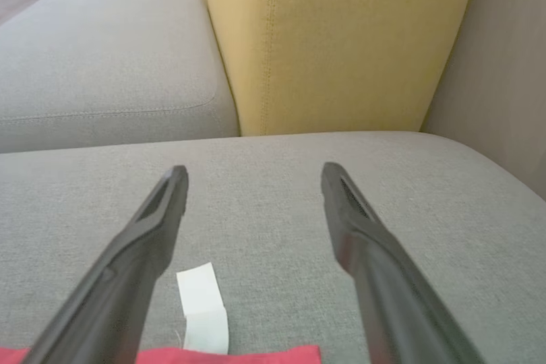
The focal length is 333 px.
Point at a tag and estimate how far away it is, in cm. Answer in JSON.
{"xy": [203, 299], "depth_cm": 21.5}
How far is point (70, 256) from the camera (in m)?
0.239
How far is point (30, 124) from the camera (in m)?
0.496
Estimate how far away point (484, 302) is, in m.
0.227
